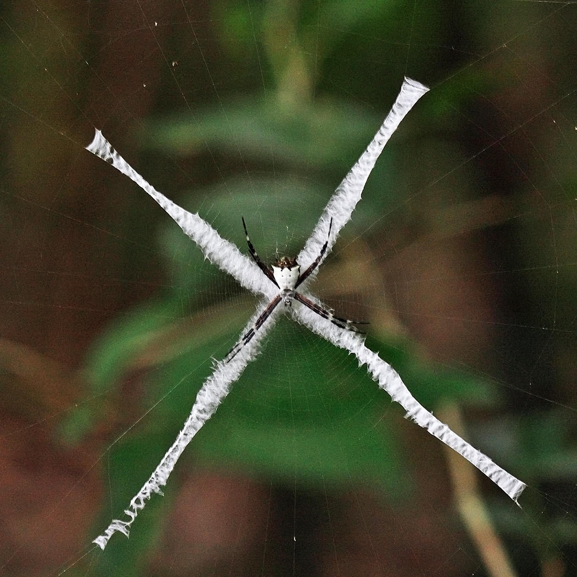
**Question:** What's the depth of the spider located at column 288, row 292 in this frame?
**Answer:** 11.2 cm or so.

**Question:** So is the x-shaped silk cross located at column 301, row 313 further from the camera than 6.3 cm, would you say?
**Answer:** Yes.

**Question:** From where this photo was taken, how far away is the surface at column 374, row 340?
**Answer:** About 11.2 cm.

**Question:** Is the surface at column 31, row 458 out past 6.7 cm from the camera?
**Answer:** Yes.

